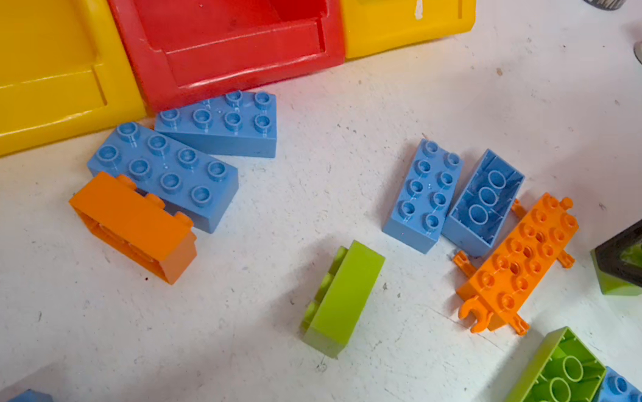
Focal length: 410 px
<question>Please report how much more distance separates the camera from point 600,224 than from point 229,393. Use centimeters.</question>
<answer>8.1</answer>
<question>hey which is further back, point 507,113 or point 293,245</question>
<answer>point 507,113</answer>
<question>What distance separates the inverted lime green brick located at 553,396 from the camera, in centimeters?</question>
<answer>19.8</answer>
